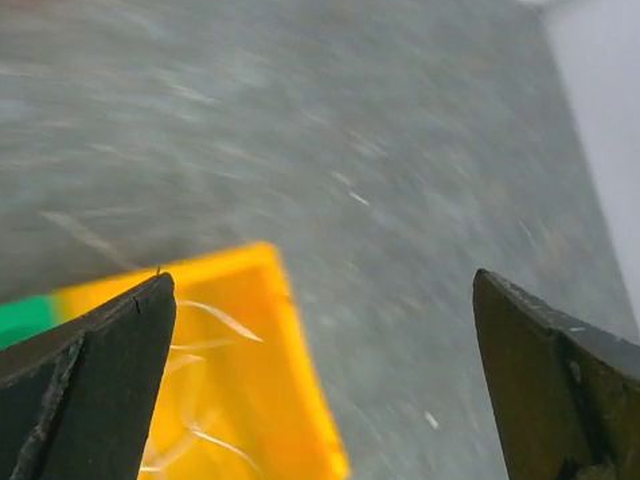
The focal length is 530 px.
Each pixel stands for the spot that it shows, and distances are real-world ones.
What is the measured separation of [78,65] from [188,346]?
0.201 meters

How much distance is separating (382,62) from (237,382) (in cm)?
36.9

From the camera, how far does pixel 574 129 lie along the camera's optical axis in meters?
0.808

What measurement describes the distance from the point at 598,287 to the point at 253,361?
1.883 feet

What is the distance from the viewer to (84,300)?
0.240 metres

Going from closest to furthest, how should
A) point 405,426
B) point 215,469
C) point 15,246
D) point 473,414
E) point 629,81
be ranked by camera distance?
point 15,246, point 215,469, point 405,426, point 473,414, point 629,81

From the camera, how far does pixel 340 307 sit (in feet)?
1.417

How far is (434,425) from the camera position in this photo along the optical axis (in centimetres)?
46.1

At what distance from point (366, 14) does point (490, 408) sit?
426 millimetres

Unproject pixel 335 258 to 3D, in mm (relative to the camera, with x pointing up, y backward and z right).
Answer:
(-15, -442, 13)

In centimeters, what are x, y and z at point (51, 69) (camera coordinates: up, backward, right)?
(11.1, -33.8, -17.4)

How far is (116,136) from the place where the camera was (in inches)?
13.92

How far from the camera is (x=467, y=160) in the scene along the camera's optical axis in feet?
1.970

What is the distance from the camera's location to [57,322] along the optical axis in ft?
0.762

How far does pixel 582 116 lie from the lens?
32.97 inches

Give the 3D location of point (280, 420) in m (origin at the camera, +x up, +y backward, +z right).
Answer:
(-0.109, -0.325, -0.024)

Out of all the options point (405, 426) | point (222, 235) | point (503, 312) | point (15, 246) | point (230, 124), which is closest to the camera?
point (503, 312)

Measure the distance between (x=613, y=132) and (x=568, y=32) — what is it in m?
0.192

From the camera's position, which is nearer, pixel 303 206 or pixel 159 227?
pixel 159 227

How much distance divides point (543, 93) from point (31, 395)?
2.720ft

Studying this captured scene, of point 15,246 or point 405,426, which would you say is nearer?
point 15,246

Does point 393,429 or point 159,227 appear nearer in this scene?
point 159,227

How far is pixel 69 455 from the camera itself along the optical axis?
91 mm
